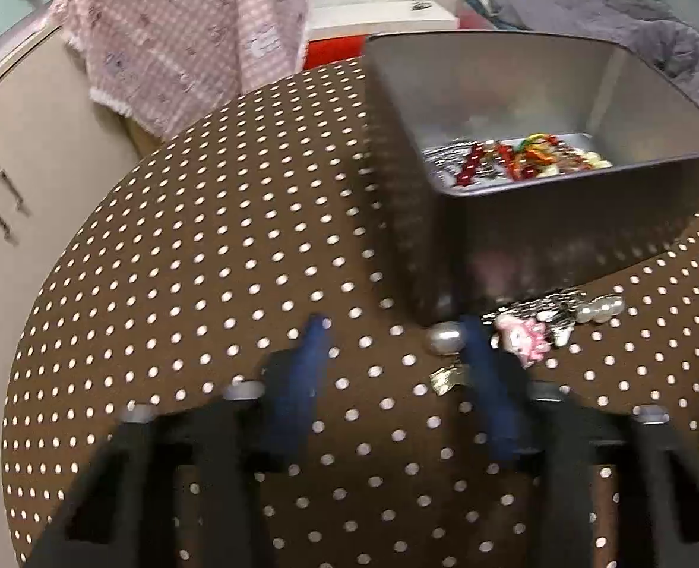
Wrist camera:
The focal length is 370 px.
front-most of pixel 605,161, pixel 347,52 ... pixel 605,161
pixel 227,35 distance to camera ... 0.643 m
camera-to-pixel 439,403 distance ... 0.113 m
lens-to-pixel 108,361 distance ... 0.127 m
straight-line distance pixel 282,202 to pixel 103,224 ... 0.106 m
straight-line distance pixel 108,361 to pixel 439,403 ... 0.129 m
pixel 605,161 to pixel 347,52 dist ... 1.163 m
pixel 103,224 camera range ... 0.167 m
